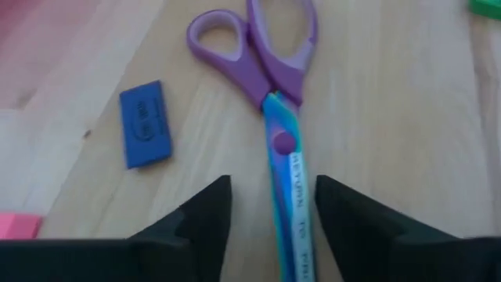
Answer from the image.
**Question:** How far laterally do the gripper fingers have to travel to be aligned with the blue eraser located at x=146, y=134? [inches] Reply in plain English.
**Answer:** Measured sideways from the fingers, the position of the blue eraser located at x=146, y=134 is 2.4 inches to the left.

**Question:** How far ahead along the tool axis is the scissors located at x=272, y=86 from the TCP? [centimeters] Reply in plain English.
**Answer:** The along-axis distance from the fingertips to the scissors located at x=272, y=86 works out to 3.1 centimeters.

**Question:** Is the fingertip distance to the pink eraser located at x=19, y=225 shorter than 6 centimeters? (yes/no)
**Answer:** no

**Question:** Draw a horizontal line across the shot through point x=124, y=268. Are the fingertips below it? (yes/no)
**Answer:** No.

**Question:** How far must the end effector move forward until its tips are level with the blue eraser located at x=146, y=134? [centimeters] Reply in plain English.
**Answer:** Along the gripper's pointing direction, the blue eraser located at x=146, y=134 lies ahead of the fingertips by 1.8 centimeters.

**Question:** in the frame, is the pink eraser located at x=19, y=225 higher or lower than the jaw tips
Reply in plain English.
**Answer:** The pink eraser located at x=19, y=225 is lower in the frame.

